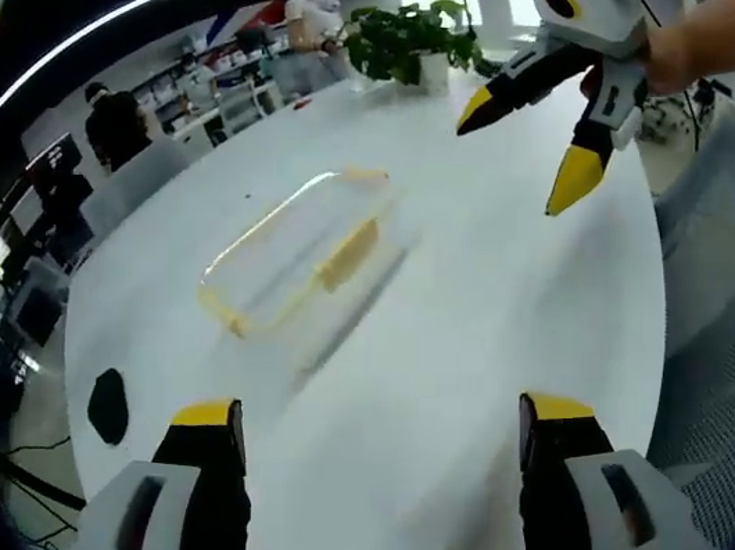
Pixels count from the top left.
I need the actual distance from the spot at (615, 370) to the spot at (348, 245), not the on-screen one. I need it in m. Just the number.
0.217

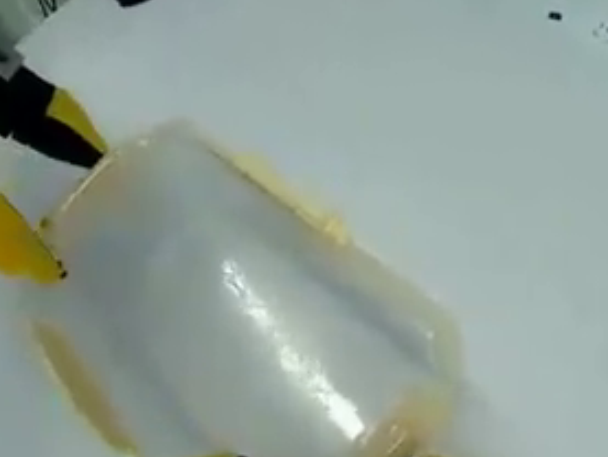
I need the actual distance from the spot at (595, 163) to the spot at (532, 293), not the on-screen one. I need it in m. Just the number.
0.095

